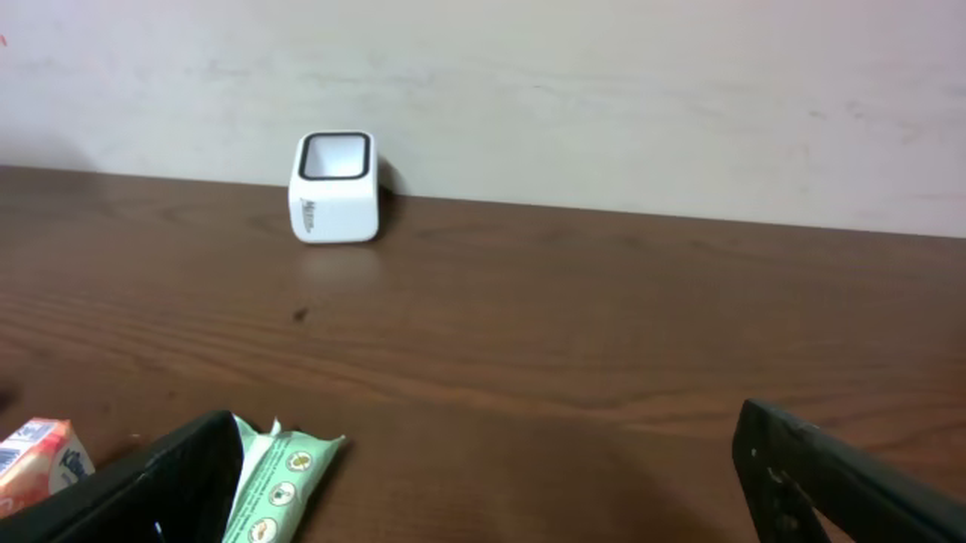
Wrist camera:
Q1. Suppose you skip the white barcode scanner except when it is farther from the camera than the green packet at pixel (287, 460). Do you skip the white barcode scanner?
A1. no

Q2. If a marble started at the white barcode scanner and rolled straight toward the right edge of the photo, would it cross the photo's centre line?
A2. yes

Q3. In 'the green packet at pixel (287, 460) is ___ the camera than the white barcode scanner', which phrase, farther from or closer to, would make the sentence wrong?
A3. farther from

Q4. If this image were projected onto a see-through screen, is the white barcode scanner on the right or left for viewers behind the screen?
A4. right

